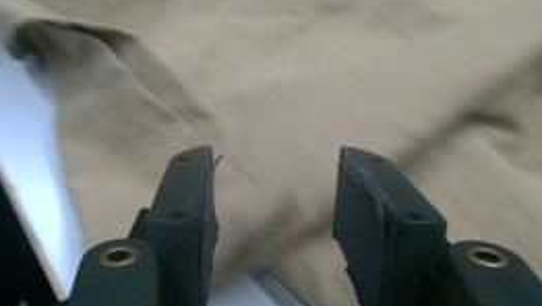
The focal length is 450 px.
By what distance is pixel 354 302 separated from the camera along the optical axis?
14.8 cm

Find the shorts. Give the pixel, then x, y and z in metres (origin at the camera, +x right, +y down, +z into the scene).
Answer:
[423,48], at (0.080, -0.055, 0.248)

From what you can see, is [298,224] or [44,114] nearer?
[298,224]

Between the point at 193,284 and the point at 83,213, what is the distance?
0.107 metres

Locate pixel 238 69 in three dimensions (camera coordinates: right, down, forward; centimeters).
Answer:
(-1.7, -4.3, 23.4)

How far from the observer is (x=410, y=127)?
8.07 inches

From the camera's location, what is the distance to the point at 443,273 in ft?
0.241

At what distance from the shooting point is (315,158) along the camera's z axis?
19.1 cm

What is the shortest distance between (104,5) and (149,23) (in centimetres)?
3.4

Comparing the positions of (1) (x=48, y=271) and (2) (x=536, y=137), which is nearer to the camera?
(1) (x=48, y=271)

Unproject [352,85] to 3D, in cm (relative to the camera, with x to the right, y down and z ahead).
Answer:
(3.9, -3.3, 22.5)

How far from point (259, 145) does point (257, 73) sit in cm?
5.4

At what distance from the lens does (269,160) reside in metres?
0.187

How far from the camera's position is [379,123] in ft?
0.678

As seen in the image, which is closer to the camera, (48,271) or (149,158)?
(48,271)

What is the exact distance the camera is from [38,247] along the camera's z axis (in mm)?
160

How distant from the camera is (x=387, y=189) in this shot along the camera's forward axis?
86mm

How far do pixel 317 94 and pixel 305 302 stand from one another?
105mm
